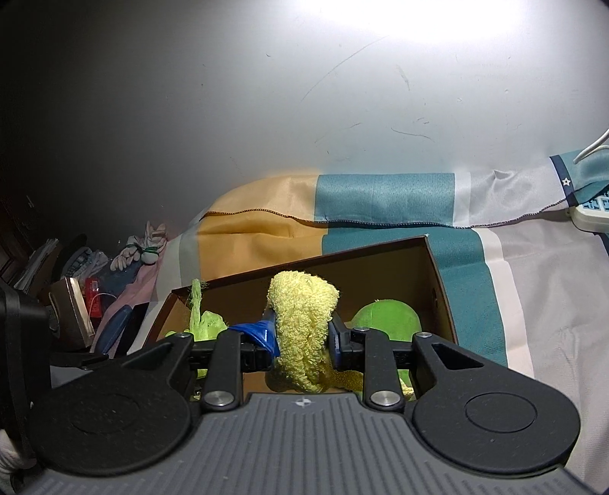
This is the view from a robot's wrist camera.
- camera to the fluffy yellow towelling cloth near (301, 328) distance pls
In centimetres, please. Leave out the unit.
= 12.3
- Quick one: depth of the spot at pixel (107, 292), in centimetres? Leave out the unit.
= 64.7
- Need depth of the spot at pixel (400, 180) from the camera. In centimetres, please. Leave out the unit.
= 43.1
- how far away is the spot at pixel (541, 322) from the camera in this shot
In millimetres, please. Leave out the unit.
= 222
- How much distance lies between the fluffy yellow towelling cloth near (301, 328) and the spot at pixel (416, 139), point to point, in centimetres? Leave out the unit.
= 40.3
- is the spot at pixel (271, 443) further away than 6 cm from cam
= no
